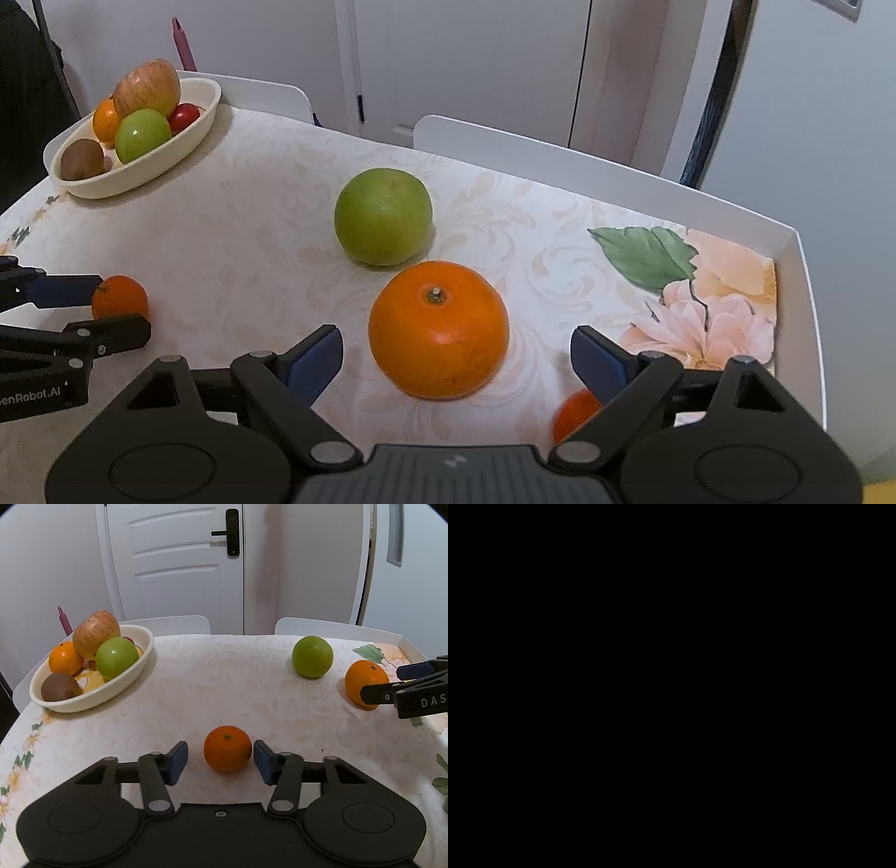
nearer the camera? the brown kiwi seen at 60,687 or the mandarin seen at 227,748 the mandarin
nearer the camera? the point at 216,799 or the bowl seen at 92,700 the point at 216,799
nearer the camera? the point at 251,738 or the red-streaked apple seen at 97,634 the point at 251,738
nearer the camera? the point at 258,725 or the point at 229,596 the point at 258,725
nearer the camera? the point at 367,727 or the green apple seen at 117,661 the point at 367,727
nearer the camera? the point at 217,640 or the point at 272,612 the point at 217,640
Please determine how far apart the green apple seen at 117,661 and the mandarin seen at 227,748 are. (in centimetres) roughly 15.8cm
